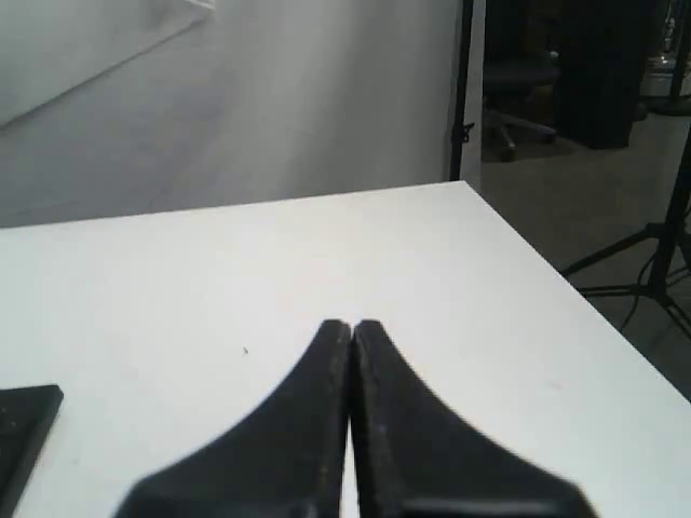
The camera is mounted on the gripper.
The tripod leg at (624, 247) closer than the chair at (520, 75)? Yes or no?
Yes
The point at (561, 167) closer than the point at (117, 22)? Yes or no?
No
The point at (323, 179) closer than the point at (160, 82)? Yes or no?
No
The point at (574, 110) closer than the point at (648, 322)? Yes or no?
No
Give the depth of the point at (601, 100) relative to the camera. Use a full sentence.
The point at (601, 100) appears at a camera distance of 3.06 meters.
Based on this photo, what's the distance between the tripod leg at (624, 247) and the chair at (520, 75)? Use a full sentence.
The 3D distance between the tripod leg at (624, 247) and the chair at (520, 75) comes to 1.82 meters.
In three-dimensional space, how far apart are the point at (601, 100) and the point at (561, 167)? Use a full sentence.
The estimated distance from the point at (561, 167) to the point at (601, 100) is 0.56 meters.
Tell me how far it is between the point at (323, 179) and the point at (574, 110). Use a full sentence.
distance from the point at (323, 179) to the point at (574, 110) is roughly 2.65 meters
